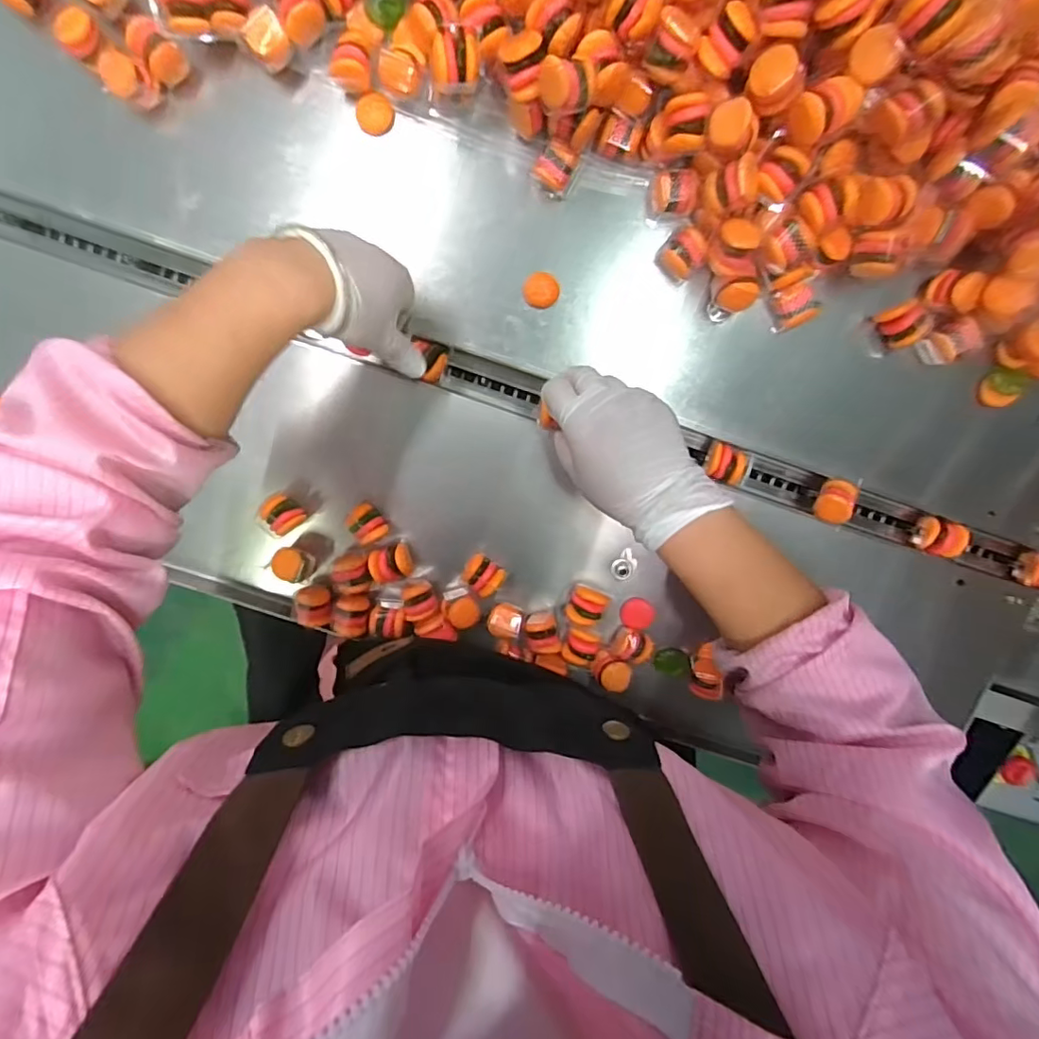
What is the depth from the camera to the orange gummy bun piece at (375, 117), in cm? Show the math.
Edge pixels: (375, 91), (375, 137)
Real size across the view ~ 3.5 cm
Size in the image = 137 - 91 = 46 px
Focal length ~ 540 px
Depth = focal length * real size / size in the image = 540 * 3.5 / 46 = 41.1 cm
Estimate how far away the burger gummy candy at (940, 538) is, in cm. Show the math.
Edge pixels: (913, 529), (969, 547)
Real size across the view ~ 5.3 cm
Size in the image = sqrt((969 - 913)**2 + (547 - 529)**2) = 59 px
Depth = focal length * real size / size in the image = 540 * 5.3 / 59 = 48.5 cm
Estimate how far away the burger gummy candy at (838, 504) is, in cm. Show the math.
Edge pixels: (844, 480), (828, 523)
Real size across the view ~ 3.9 cm
Size in the image = sqrt((844 - 828)**2 + (523 - 480)**2) = 46 px
Depth = focal length * real size / size in the image = 540 * 3.9 / 46 = 45.8 cm
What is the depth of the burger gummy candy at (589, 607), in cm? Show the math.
Edge pixels: (567, 597), (606, 610)
Real size across the view ~ 3.6 cm
Size in the image = sqrt((606 - 567)**2 + (610 - 597)**2) = 41 px
Depth = focal length * real size / size in the image = 540 * 3.6 / 41 = 47.4 cm
